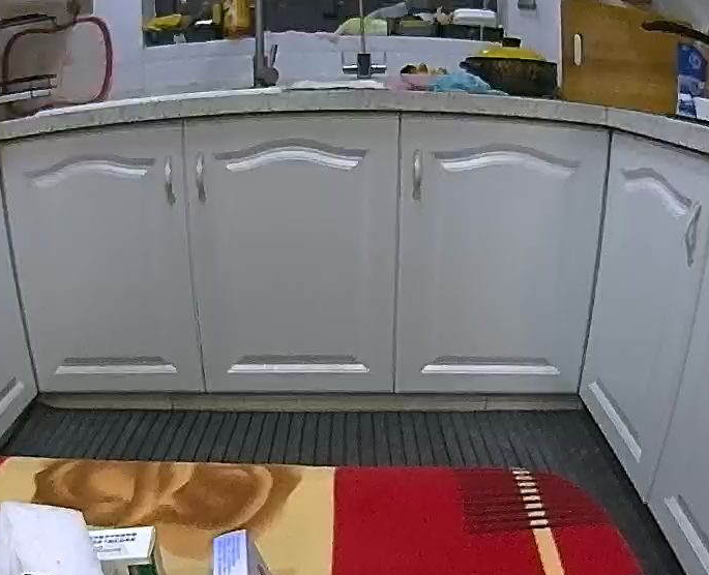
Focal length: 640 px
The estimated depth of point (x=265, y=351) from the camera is 149 centimetres.
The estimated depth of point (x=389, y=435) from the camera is 144 centimetres.
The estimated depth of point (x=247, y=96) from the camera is 128 centimetres.
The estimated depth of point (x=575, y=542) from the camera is 36 centimetres.
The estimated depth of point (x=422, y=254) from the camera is 142 centimetres.
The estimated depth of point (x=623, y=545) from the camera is 36 centimetres.
